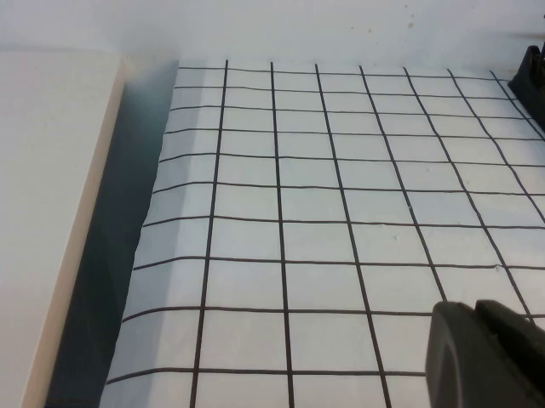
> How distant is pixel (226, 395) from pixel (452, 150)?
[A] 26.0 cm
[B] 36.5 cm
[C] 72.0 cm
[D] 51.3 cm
A
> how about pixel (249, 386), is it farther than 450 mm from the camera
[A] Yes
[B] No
B
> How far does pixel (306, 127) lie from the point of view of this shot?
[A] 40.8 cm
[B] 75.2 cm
A
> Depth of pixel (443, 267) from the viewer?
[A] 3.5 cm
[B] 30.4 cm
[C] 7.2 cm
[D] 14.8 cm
B
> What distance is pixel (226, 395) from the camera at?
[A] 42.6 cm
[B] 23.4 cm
B
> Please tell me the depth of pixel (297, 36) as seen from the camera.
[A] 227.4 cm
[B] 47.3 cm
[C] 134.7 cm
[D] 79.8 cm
B
